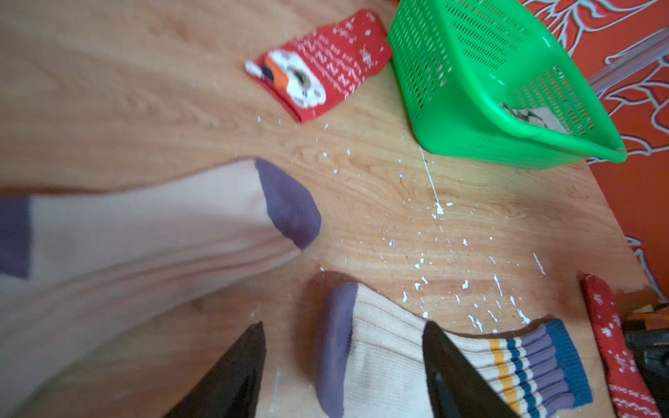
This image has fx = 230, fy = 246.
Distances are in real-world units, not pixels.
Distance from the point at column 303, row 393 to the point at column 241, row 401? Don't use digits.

Three inches.

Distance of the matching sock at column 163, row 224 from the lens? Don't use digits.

Six inches.

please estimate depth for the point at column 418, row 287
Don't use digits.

Eight inches.

